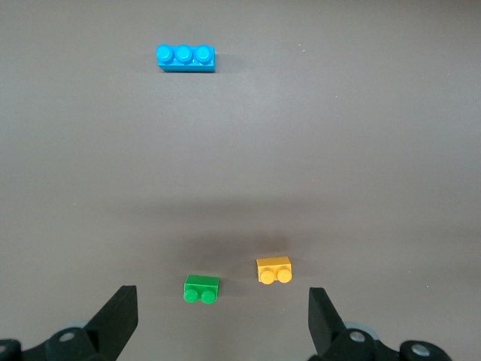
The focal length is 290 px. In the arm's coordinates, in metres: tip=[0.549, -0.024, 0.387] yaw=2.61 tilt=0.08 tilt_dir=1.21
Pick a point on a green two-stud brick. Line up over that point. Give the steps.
Green two-stud brick: at (199, 287)
Where the gripper would land: (234, 181)
Offset right in the image ≈ -0.070 m
Offset up in the image ≈ -0.191 m
Image right, in the arm's axes = (cos(yaw), sin(yaw)) = (cos(2.61), sin(2.61)) = (-0.862, 0.507)
Image up, in the arm's axes = (-sin(yaw), cos(yaw)) = (-0.507, -0.862)
Move = offset right × image right + offset up × image up = -0.070 × (-0.862, 0.507) + (-0.191) × (-0.507, -0.862) = (0.157, 0.129) m
Goal = tip + move = (0.549, -0.024) + (0.157, 0.129) = (0.706, 0.105) m
Length of the move = √(0.157² + 0.129²) = 0.203 m
Lined up before moving (within 0.02 m)? 0.203 ≥ 0.02, so no
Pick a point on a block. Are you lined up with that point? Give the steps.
Block: at (183, 58)
Where the gripper would land: (234, 181)
Offset right in the image ≈ -0.077 m
Offset up in the image ≈ 0.212 m
Image right, in the arm's axes = (cos(yaw), sin(yaw)) = (cos(2.61), sin(2.61)) = (-0.862, 0.507)
Image up, in the arm's axes = (-sin(yaw), cos(yaw)) = (-0.507, -0.862)
Move = offset right × image right + offset up × image up = -0.077 × (-0.862, 0.507) + 0.212 × (-0.507, -0.862) = (-0.041, -0.222) m
Goal = tip + move = (0.549, -0.024) + (-0.041, -0.222) = (0.508, -0.246) m
Length of the move = √((-0.041)² + (-0.222)²) = 0.226 m
Lined up (within 0.02 m)? 0.226 ≥ 0.02, so no
